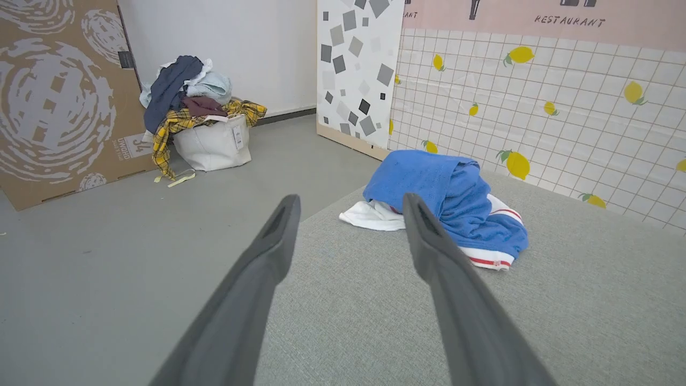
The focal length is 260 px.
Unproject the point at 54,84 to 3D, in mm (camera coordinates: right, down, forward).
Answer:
(-1060, -361, 904)

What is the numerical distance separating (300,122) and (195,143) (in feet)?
2.898

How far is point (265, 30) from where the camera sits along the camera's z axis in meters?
1.571

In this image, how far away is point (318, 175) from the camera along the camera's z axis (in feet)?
4.146

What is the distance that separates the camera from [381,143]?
4.409ft

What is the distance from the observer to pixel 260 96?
5.724ft

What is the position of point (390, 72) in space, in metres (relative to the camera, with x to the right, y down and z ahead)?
(0.220, -0.493, 1.162)

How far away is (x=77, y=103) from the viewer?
97.5 cm

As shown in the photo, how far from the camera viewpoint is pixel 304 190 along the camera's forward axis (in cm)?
114.8

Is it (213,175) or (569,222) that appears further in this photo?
(213,175)

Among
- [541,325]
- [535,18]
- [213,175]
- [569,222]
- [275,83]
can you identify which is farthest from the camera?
[275,83]

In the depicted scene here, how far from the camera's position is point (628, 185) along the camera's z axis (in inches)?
28.82

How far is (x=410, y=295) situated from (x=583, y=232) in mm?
289

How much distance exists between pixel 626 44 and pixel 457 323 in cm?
101.6

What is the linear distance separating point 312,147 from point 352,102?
0.359 m

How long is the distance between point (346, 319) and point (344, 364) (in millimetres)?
41

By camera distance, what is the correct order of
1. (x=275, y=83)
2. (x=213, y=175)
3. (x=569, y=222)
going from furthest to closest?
(x=275, y=83) → (x=213, y=175) → (x=569, y=222)

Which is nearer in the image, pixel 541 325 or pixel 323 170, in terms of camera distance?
pixel 541 325

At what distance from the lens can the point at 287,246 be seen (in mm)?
91

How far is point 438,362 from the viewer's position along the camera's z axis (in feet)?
0.725

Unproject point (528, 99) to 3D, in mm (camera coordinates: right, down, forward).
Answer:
(618, -272, 844)
